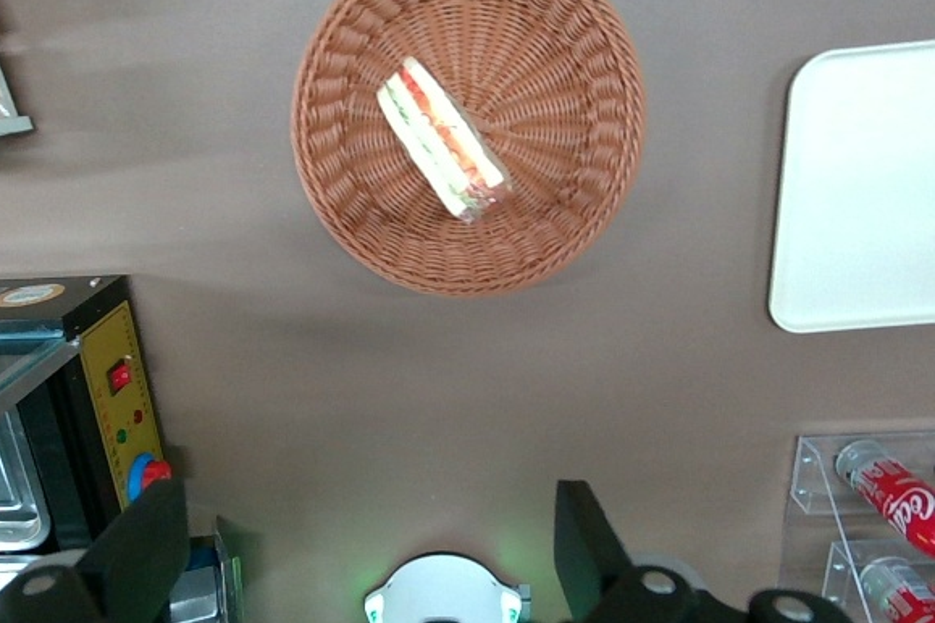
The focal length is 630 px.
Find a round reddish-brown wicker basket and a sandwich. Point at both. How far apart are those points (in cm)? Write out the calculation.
Round reddish-brown wicker basket: at (548, 23), depth: about 52.9 cm
Sandwich: at (441, 141), depth: about 48.7 cm
Gap across the image: about 14.3 cm
Depth gap = 52.9 - 48.7 = 4.2 cm
Straight-line distance = sqrt(gap across the image^2 + depth gap^2) = sqrt(14.3^2 + 4.2^2) = 14.9 cm
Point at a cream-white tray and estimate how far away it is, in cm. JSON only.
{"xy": [863, 184], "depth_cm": 57.8}
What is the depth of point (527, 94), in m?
0.55
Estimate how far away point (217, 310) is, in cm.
64.1
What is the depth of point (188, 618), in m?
0.70
